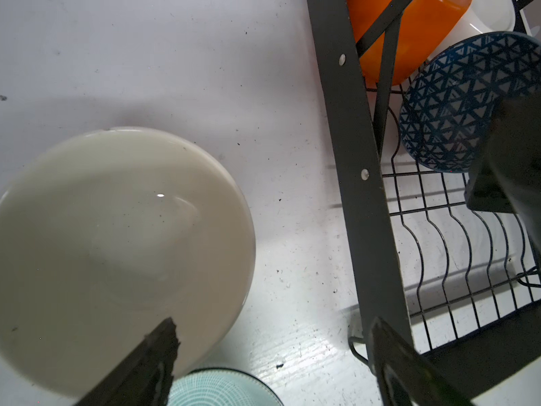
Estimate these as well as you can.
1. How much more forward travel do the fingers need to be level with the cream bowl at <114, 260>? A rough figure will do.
Roughly 6 cm.
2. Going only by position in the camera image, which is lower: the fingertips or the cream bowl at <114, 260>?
The fingertips.
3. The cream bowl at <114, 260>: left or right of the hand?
Left.
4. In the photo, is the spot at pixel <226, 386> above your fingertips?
No.
